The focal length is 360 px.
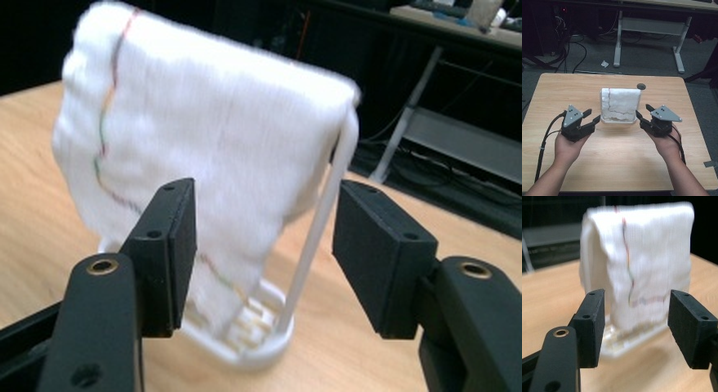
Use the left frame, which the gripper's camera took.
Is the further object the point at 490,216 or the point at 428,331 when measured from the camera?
the point at 490,216

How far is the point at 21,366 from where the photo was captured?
5.3 centimetres

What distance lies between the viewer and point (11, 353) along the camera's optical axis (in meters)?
0.056

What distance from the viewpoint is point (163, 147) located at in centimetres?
18.1

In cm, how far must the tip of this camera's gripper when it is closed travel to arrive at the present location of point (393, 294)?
4.7

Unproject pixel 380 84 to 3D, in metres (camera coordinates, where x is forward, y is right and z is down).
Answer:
(1.900, 0.626, -0.587)

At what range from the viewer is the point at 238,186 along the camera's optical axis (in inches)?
6.76

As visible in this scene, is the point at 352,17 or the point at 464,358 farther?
the point at 352,17

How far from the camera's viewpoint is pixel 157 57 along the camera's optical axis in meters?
0.166

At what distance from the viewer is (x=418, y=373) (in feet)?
0.887

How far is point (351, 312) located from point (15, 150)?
1.329 feet

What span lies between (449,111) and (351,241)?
191.6cm

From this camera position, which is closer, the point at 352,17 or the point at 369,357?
the point at 369,357

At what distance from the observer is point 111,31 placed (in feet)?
0.564

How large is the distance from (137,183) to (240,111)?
76 mm

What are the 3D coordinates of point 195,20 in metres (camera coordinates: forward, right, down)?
(1.319, -0.250, -0.663)

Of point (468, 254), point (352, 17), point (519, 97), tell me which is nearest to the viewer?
point (468, 254)

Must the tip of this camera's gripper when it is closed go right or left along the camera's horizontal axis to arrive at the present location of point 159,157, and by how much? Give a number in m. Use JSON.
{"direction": "left", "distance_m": 0.055}

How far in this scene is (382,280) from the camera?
7.9 centimetres

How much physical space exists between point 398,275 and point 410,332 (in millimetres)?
15

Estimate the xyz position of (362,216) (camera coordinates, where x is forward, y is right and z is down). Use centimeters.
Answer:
(8.7, 2.4, 0.5)

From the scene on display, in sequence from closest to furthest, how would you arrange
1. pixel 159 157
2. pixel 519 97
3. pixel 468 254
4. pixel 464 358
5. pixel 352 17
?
pixel 464 358, pixel 159 157, pixel 468 254, pixel 352 17, pixel 519 97

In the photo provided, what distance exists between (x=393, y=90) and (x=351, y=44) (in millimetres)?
465

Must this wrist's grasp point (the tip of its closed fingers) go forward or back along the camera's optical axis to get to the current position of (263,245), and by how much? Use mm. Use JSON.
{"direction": "forward", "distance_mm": 63}

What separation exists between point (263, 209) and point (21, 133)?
15.96 inches

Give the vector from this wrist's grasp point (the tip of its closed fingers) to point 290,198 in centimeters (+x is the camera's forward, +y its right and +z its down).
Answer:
(5.1, 1.2, -0.5)

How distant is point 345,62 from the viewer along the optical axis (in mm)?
1593
